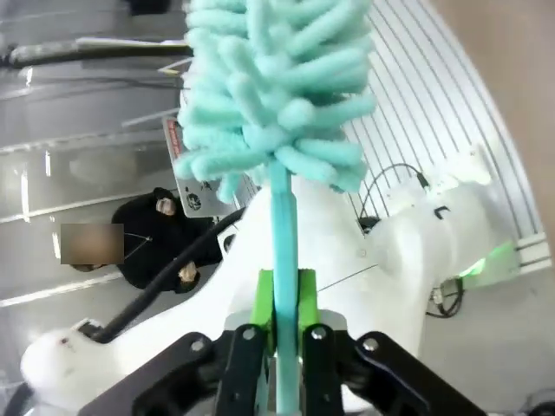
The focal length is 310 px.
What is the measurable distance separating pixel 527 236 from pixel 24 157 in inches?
130.89

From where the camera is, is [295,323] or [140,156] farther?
[140,156]

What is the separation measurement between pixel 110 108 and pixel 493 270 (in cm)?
334.2

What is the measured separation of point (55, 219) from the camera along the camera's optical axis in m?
2.222

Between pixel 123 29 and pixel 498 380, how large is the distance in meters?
4.694

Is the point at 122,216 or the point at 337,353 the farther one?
the point at 122,216

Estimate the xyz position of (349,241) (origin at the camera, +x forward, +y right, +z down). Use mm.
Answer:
(289, 68, 26)

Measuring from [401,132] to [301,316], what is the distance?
57.2 cm

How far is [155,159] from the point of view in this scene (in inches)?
113.06

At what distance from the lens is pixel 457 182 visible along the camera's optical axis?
484 millimetres

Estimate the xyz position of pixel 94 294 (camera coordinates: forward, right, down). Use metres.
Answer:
(2.226, -1.514, 0.665)

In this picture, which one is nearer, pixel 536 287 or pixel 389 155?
pixel 389 155

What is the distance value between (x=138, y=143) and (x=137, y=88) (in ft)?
2.332

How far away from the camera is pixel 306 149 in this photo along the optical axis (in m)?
0.113

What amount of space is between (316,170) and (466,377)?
5.020 ft

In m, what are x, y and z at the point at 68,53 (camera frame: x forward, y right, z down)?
(0.351, -0.315, -0.242)

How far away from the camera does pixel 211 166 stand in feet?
0.365

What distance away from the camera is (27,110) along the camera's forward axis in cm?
228.1

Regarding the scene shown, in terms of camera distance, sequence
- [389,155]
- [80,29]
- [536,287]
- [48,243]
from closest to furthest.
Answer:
[389,155], [536,287], [48,243], [80,29]

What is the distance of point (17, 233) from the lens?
6.593ft

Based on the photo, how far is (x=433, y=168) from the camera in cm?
53.6

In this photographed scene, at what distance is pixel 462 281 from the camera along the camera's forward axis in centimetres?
48.6

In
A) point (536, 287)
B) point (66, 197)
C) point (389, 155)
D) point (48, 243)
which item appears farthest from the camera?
point (66, 197)
